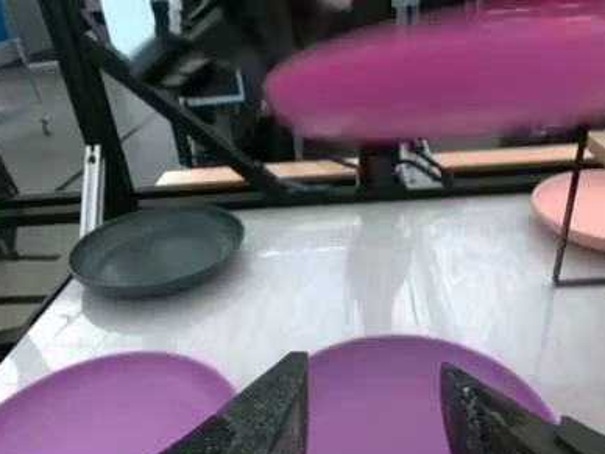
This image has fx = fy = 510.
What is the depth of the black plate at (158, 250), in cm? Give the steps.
Real size ≈ 19.0 cm
Edge pixels: (68, 262), (240, 243)
Size in pixels = √((240 − 68)² + (262 − 243)²) = 173 px
Distance = focal length × real size ÷ size in pixels = 510 × 19.0 ÷ 173 = 56.0 cm
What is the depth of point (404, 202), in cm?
67.0
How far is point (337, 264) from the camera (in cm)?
54.6
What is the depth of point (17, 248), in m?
2.641
